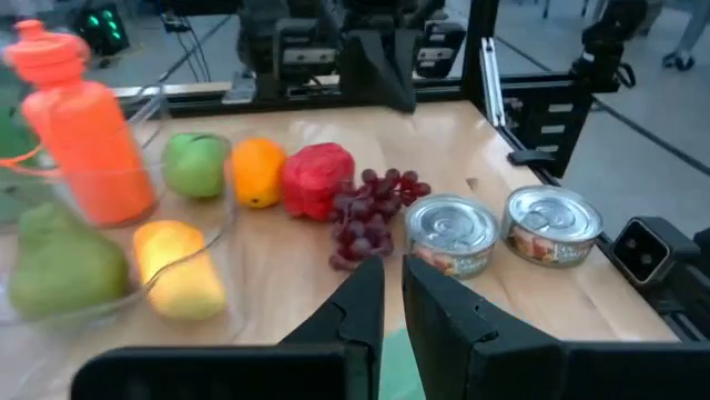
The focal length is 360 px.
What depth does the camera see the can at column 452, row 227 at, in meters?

0.334 m.

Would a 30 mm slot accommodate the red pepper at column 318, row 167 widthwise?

No.

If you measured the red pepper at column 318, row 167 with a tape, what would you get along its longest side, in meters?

0.091 m.

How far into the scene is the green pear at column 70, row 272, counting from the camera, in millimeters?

271 mm.

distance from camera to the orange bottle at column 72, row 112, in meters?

0.324 m.

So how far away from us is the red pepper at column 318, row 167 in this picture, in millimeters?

369 mm.

